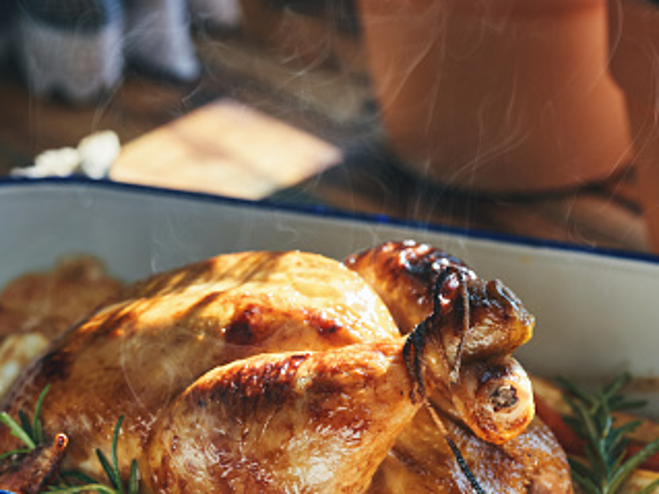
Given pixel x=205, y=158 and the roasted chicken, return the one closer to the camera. roasted chicken
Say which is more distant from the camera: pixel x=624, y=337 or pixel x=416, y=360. pixel x=624, y=337
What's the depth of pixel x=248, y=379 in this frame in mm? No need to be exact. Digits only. 708
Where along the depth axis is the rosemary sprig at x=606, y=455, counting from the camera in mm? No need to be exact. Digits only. 776
